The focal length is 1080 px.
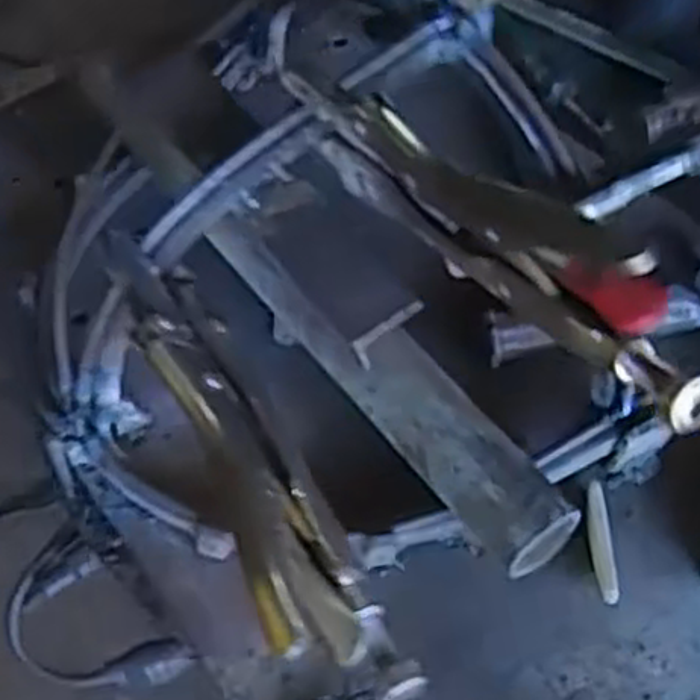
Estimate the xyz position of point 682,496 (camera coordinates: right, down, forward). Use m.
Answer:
(0.128, 0.056, 0.425)

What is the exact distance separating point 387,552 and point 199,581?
0.071m

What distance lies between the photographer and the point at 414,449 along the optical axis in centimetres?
39.3

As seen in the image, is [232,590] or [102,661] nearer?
[232,590]

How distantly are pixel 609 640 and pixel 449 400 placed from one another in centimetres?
10.3

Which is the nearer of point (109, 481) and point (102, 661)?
point (109, 481)

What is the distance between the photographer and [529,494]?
1.218 feet

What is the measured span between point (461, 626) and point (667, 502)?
9.6 centimetres

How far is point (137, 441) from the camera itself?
0.434 m

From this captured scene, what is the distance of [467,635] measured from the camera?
39.8 cm

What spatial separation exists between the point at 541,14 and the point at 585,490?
297mm

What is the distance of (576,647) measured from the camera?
0.393m

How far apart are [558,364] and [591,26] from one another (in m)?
0.235

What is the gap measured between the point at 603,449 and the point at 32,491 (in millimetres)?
1019

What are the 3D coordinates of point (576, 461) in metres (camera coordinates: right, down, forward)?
(0.085, 0.042, 0.413)

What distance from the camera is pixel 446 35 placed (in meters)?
0.381

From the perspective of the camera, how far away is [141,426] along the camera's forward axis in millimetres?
433

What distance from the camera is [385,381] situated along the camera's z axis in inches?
15.57

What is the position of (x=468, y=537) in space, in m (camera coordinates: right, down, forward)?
(0.044, 0.070, 0.409)

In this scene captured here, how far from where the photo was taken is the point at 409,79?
0.388 meters
